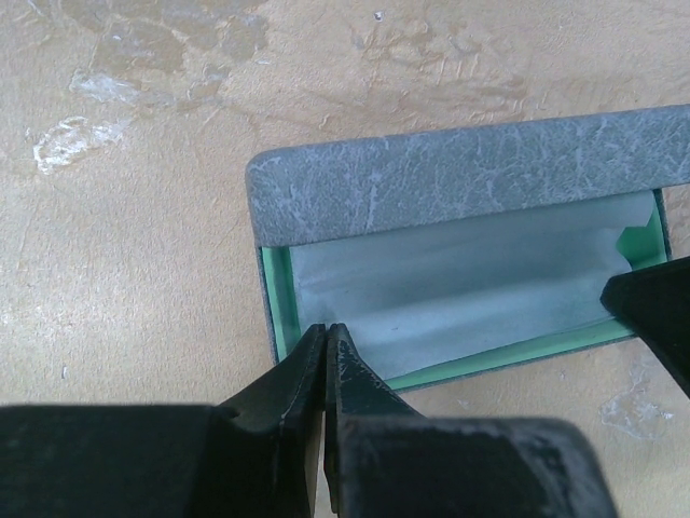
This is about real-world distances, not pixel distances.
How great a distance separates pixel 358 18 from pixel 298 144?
5.5cm

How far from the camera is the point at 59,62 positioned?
0.458 feet

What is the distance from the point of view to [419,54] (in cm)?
16.5

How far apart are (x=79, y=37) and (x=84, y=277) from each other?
82mm

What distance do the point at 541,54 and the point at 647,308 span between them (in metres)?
0.111

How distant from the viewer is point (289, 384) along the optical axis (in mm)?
92

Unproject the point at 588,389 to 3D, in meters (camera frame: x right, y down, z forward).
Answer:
(0.102, 0.054, 0.178)

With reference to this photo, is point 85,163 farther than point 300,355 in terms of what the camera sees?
Yes

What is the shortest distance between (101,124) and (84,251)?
4.4 cm

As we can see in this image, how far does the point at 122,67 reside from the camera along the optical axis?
0.143 meters

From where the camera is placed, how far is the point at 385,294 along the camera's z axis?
156 mm

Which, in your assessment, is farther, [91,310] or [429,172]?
[91,310]

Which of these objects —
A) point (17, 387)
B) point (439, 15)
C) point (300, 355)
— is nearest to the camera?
point (300, 355)

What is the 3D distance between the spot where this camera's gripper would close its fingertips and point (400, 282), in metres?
0.033

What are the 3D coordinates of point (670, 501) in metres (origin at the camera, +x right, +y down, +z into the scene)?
(0.142, 0.106, 0.185)

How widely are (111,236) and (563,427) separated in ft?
0.485

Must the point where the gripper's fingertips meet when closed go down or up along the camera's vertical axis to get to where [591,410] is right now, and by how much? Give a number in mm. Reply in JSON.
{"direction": "down", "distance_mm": 38}

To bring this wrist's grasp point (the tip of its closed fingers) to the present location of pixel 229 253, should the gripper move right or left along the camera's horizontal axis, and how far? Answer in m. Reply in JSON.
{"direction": "left", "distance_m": 0.035}

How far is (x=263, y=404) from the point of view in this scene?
80 mm

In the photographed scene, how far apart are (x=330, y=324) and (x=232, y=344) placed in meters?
0.036

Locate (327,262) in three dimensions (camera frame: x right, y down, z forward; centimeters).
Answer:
(-0.8, 0.0, 15.0)

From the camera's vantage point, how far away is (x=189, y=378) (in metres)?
0.146

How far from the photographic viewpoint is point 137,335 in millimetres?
143

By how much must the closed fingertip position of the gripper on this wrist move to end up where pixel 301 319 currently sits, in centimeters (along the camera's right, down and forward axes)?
(-1.0, -0.4, 0.4)

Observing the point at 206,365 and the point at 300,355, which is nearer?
the point at 300,355

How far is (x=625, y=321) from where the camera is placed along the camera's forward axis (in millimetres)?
161

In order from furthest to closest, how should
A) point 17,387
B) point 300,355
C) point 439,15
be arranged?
1. point 439,15
2. point 17,387
3. point 300,355
